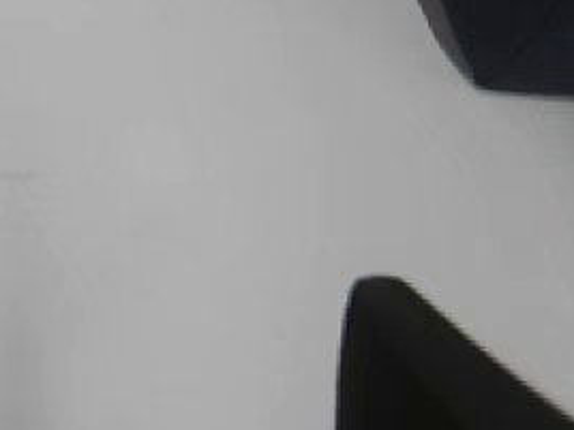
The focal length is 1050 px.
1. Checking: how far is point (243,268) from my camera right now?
42.4 centimetres, roughly.
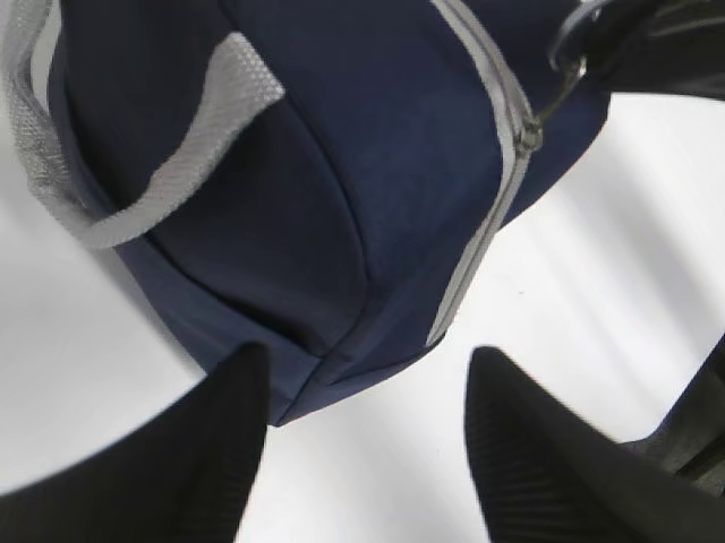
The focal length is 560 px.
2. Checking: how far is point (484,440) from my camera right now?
10.7 centimetres, roughly.
